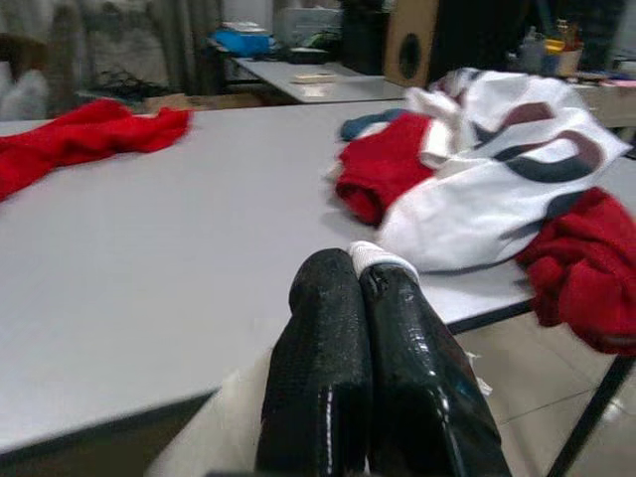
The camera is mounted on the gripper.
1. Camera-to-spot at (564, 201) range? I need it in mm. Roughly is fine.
350 mm.
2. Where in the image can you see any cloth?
(375, 258)
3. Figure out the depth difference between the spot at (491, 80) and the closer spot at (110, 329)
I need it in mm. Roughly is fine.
141 mm.
